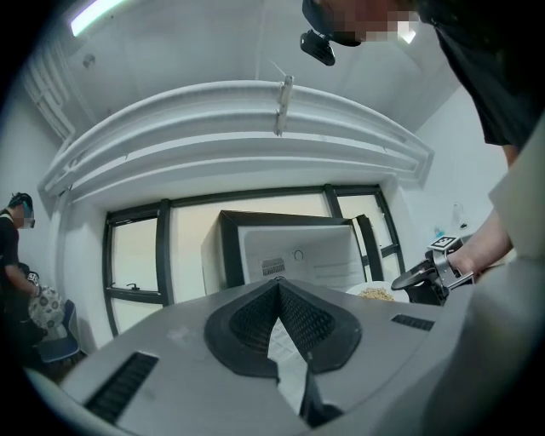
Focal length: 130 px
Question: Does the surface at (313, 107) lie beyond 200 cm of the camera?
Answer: Nope.

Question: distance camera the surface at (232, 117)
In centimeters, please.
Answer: 68.0

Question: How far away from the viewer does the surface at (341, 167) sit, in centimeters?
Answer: 111.6

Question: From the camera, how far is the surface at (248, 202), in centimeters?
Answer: 120.4

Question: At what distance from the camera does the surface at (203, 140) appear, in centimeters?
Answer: 80.5

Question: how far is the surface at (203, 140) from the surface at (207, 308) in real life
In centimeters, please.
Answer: 109.5

